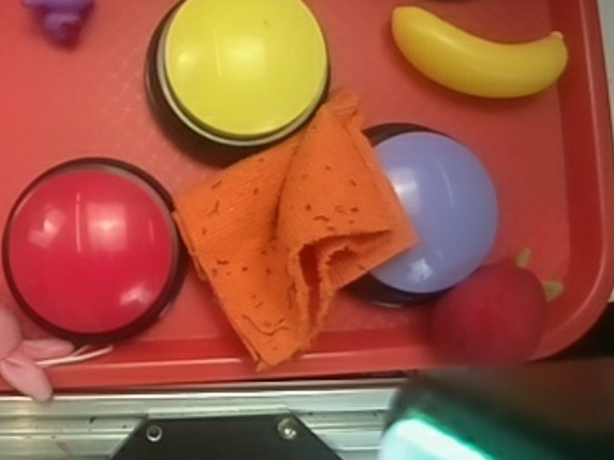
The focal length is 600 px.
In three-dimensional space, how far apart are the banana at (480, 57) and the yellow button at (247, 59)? ~4.5 inches.
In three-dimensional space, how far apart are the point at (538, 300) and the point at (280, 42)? ~6.3 inches.
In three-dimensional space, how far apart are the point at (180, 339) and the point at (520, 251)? ~6.8 inches.
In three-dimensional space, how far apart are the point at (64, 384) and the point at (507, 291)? ~8.0 inches.
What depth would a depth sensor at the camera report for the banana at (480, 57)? ~12.0 inches.
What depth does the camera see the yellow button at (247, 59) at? ~10.5 inches.
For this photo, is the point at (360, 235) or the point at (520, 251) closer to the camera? The point at (360, 235).
